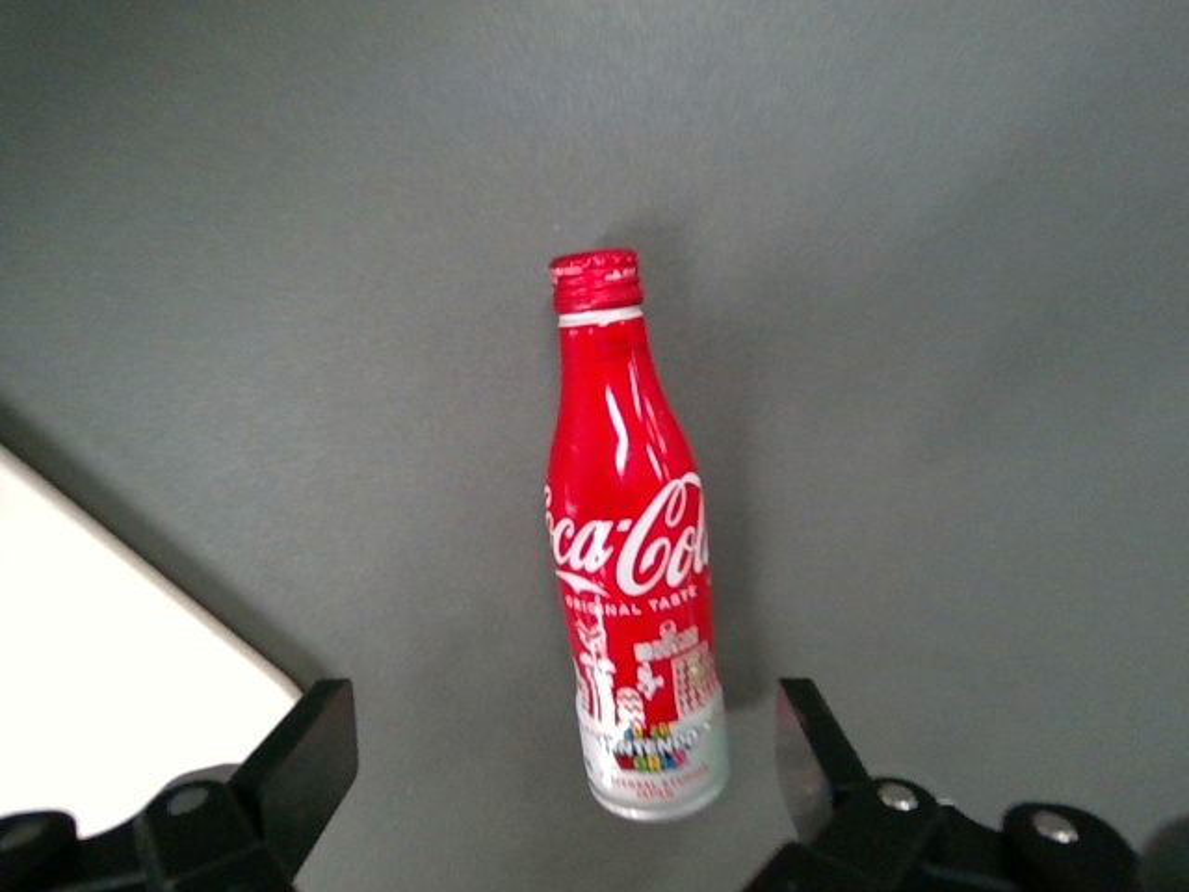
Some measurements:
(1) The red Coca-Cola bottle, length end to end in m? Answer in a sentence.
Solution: It comes to about 0.170 metres.
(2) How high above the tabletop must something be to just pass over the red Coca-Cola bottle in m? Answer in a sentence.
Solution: It reaches 0.069 metres.
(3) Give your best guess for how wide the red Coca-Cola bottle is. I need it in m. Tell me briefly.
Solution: Just about 0.045 metres.
